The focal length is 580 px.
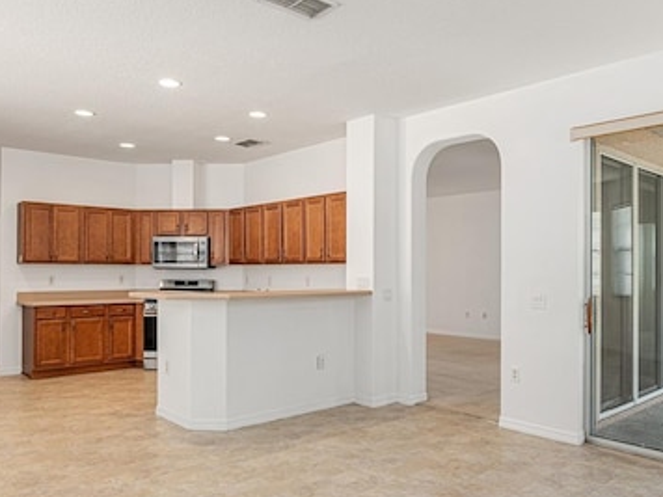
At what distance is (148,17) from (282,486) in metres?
2.90

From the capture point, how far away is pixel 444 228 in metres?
11.8

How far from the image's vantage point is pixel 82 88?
15.8 feet

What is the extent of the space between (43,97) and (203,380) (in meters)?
2.79

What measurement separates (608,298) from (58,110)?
5.09 meters

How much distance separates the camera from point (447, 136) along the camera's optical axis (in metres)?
5.30

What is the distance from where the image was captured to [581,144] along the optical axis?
170 inches

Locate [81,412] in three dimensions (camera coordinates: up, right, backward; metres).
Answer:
(-1.50, -2.28, -5.29)

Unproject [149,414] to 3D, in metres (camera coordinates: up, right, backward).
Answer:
(-1.50, -1.63, -5.21)

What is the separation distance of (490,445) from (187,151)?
5168 millimetres

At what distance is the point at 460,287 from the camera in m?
11.5

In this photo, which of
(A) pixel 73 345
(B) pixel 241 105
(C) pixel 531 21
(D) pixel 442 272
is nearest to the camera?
(C) pixel 531 21

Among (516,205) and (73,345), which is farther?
(73,345)

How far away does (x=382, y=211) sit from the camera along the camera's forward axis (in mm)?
5643

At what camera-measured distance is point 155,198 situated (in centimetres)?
833

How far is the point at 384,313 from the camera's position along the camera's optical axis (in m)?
5.64

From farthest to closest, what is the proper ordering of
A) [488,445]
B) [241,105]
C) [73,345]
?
1. [73,345]
2. [241,105]
3. [488,445]

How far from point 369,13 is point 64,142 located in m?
4.88

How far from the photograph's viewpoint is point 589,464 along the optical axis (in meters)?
3.82

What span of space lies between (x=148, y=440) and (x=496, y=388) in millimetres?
3794

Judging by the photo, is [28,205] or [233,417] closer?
[233,417]

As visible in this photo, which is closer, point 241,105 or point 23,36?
point 23,36

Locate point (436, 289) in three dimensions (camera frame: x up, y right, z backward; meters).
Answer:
(-0.86, 2.20, -11.97)
